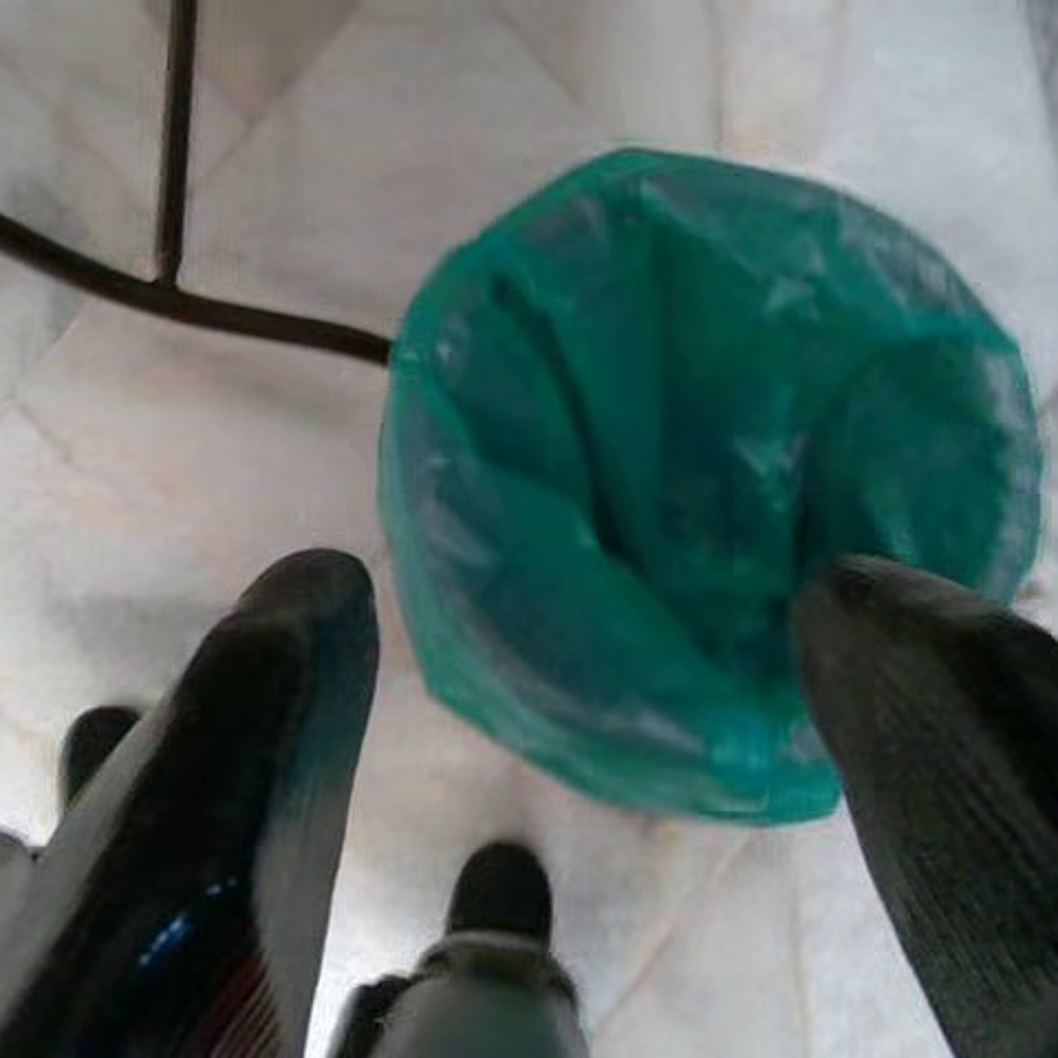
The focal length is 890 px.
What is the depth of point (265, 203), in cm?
72.8
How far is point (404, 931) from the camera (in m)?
0.610
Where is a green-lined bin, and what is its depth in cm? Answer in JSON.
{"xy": [695, 483], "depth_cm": 58.2}
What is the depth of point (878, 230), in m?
0.386
